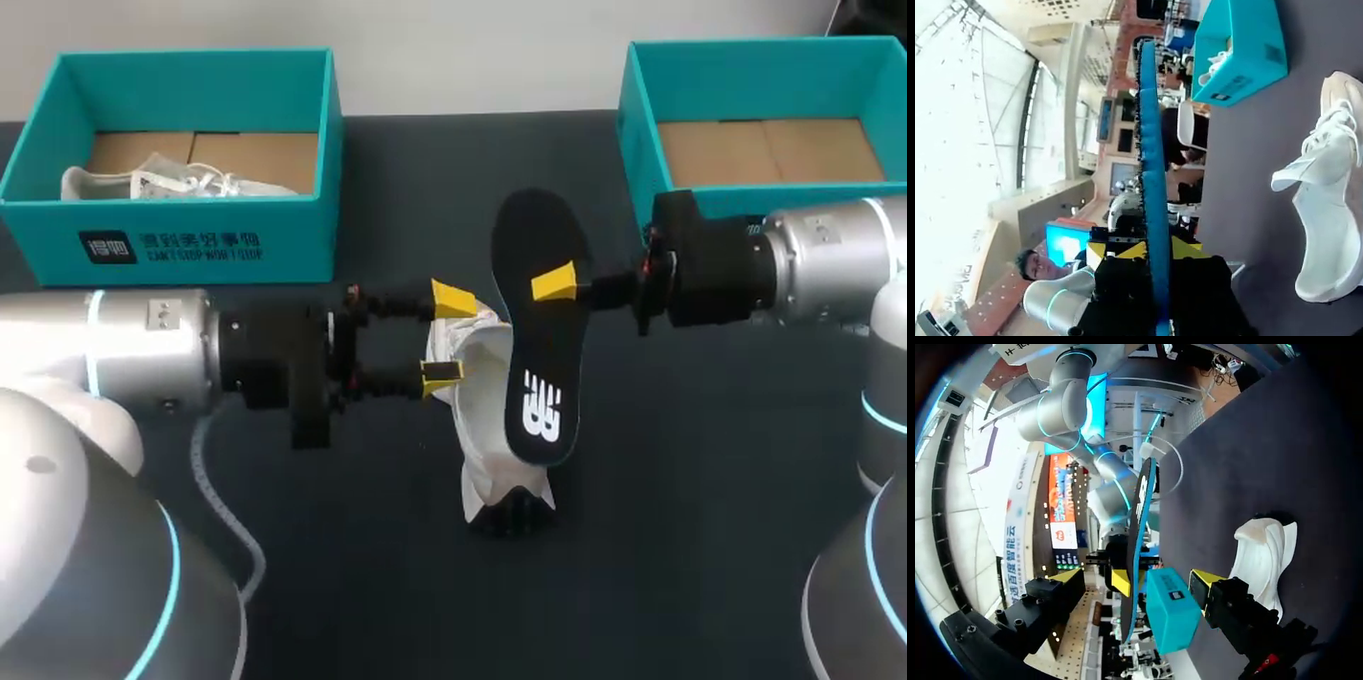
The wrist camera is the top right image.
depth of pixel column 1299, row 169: 12.2 cm.
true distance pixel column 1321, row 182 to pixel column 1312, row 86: 27.0 cm.
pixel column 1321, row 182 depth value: 10.3 cm.
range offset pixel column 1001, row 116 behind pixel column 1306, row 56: 563.1 cm.
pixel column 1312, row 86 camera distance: 23.7 cm.
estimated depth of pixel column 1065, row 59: 628.5 cm.
